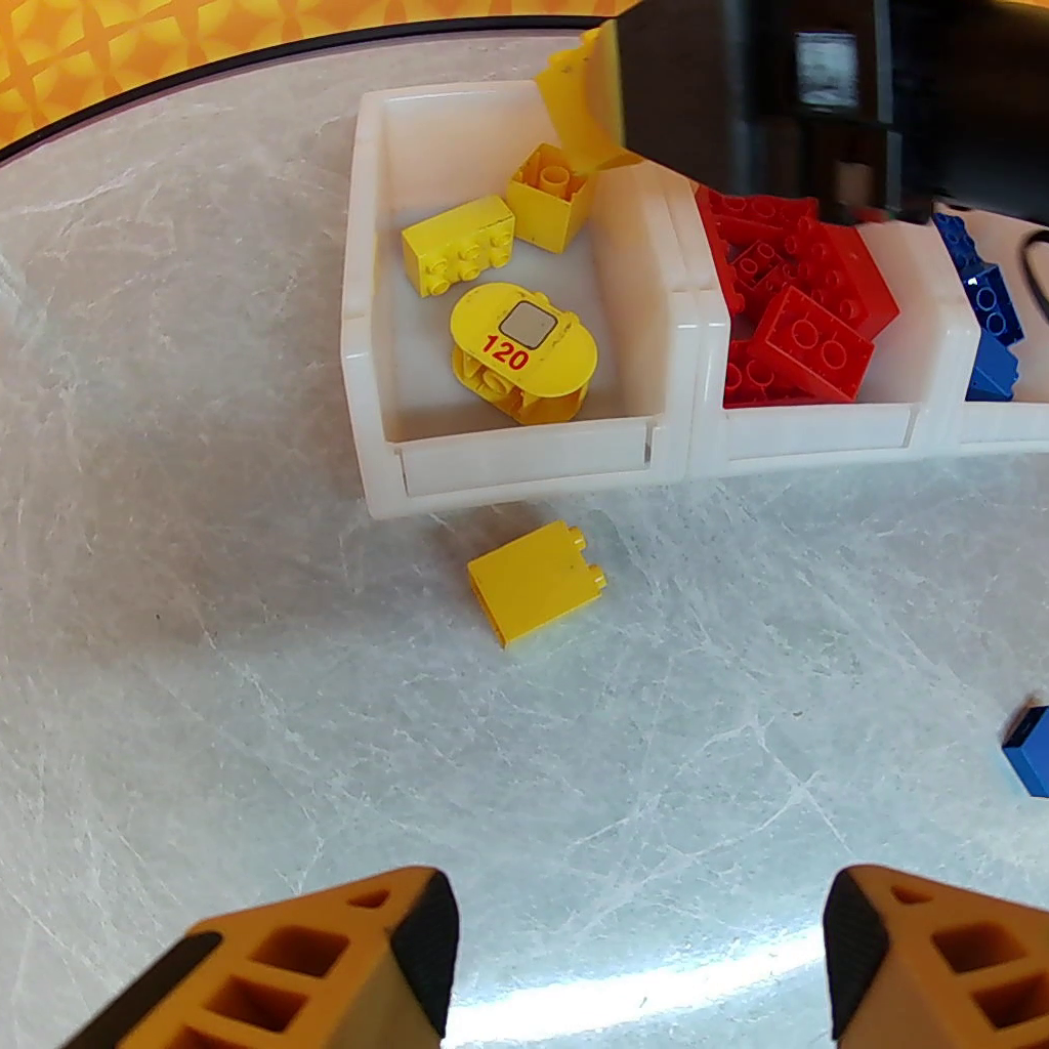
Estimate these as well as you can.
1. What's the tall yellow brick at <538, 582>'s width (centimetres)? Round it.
Somewhere near 4 centimetres.
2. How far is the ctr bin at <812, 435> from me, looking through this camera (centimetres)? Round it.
The depth is 27 centimetres.
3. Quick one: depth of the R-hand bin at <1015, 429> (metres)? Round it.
The depth is 0.30 metres.
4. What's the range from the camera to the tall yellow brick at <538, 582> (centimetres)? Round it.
It's about 24 centimetres away.
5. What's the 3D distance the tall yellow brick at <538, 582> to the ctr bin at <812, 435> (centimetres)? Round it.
approx 12 centimetres
